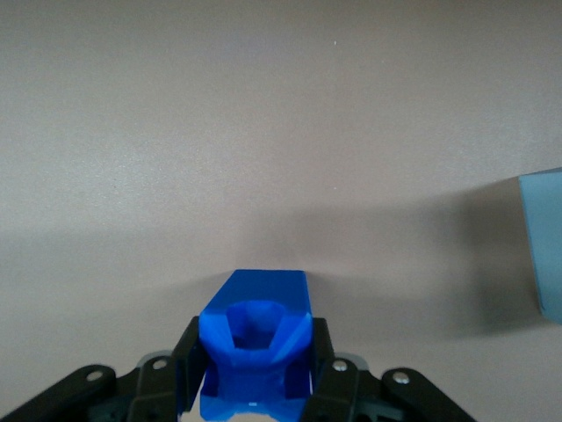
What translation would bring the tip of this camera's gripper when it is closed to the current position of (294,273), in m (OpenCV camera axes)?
(0.016, -0.016, 0.051)

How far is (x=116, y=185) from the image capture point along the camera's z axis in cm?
21.5

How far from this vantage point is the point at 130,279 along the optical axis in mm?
218

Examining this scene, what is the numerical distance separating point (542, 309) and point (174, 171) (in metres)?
0.247

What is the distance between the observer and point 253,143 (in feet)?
0.696

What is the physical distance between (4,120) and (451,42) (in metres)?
0.286

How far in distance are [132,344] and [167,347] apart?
0.023m

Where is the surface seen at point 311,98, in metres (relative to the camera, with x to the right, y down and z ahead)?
(0.016, -0.071, 0.210)

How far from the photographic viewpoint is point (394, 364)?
215mm

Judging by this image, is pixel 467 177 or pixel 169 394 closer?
pixel 169 394

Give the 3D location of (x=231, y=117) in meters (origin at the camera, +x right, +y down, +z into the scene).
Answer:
(-0.034, -0.059, 0.212)

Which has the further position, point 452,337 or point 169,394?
point 452,337

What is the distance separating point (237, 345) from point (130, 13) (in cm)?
20.9

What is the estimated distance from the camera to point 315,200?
213mm

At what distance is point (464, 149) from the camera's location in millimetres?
209

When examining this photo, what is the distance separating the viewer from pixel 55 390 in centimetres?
9.4

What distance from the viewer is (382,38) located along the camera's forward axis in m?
0.207

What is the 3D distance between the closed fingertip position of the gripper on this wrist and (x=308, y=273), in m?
0.066

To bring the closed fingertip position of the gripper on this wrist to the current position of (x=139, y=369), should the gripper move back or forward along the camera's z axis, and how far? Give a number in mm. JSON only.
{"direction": "back", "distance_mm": 49}

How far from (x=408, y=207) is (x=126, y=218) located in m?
0.179

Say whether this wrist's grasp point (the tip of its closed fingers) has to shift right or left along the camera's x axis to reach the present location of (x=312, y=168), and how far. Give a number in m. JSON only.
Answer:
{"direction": "right", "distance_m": 0.027}

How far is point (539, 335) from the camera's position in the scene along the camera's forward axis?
0.695 ft

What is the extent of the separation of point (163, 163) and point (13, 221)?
0.107 m

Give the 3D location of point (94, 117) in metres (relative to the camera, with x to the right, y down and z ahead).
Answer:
(-0.121, -0.060, 0.214)

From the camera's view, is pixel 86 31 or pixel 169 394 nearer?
pixel 169 394
